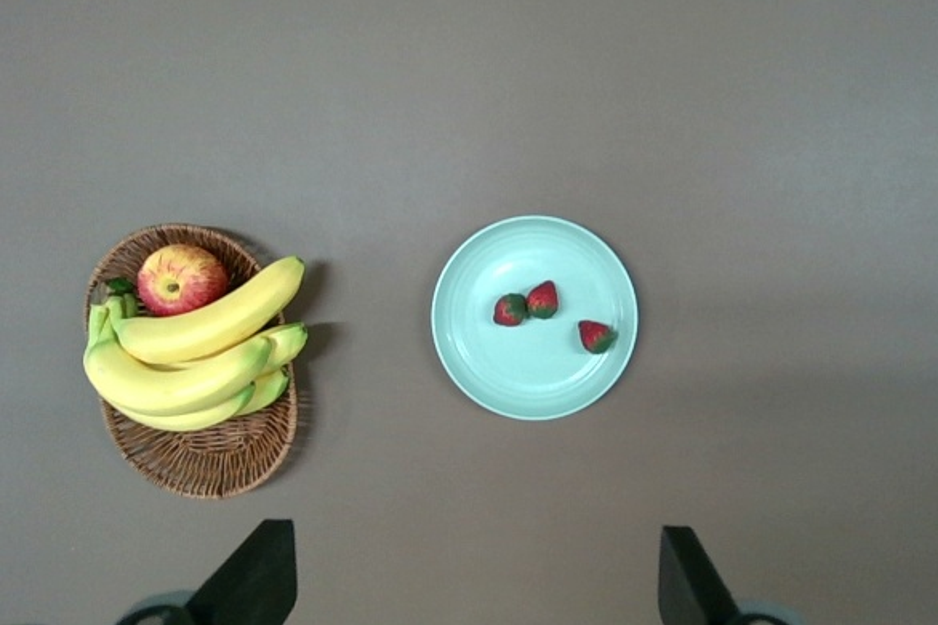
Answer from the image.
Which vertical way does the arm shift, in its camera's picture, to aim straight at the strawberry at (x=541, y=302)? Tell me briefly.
Go up to aim at the strawberry at (x=541, y=302).
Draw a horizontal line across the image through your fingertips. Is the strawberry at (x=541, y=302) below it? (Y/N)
N.
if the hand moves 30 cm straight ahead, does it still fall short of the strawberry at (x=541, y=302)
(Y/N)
Y.
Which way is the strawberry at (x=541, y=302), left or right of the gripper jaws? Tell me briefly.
Right, I think.
